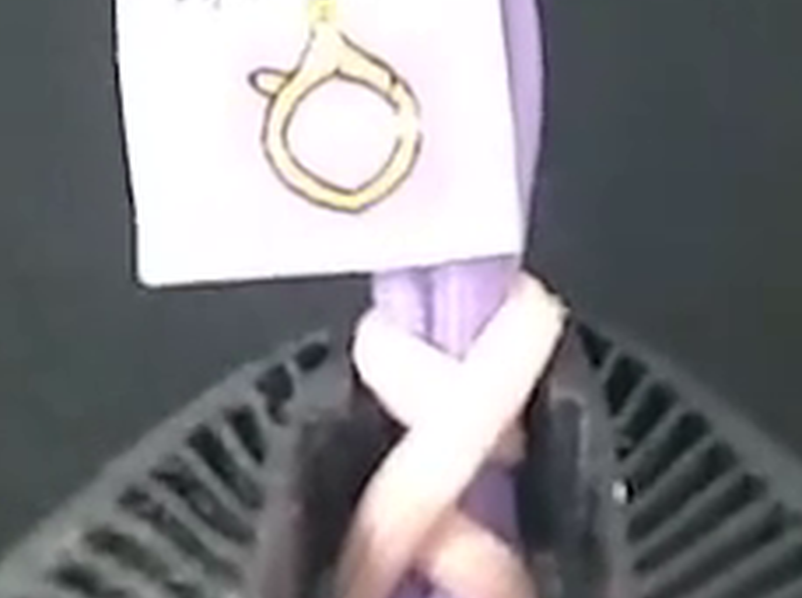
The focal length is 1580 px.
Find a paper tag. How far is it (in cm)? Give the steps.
Pixel: (316, 96)
Edges: (124, 91), (504, 57)
Size in the image = sqrt((504 - 124)^2 + (91 - 57)^2) = 382 px
Real size ≈ 3.2 cm
Distance from the camera = focal length * real size / size in the image = 1580 * 3.2 / 382 = 13.2 cm
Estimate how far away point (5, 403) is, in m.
0.327
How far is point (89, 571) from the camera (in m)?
0.106
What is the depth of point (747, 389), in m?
0.320
